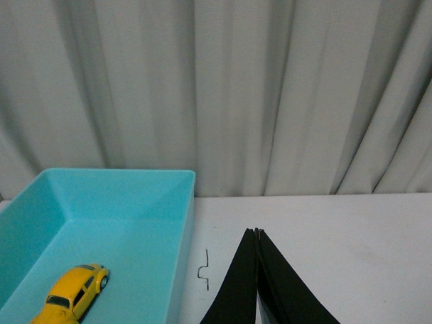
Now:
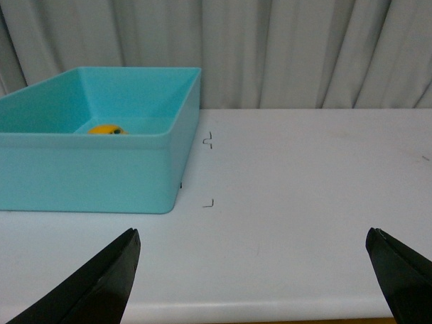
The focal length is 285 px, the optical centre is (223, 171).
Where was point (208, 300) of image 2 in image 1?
out of view
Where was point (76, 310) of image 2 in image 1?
on the gripper
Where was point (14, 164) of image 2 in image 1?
out of view
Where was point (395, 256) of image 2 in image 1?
on the gripper
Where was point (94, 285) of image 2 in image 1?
on the gripper
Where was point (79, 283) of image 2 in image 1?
on the gripper
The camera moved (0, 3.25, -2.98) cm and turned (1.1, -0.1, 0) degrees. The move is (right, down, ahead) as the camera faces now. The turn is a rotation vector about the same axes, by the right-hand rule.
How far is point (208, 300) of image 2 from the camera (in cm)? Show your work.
Match in image 1: out of view, so can't triangulate
Estimated depth ≈ 25.5 cm
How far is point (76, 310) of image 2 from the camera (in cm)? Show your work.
Match in image 1: it moves with the camera, so can't triangulate
Estimated depth ≈ 6.4 cm
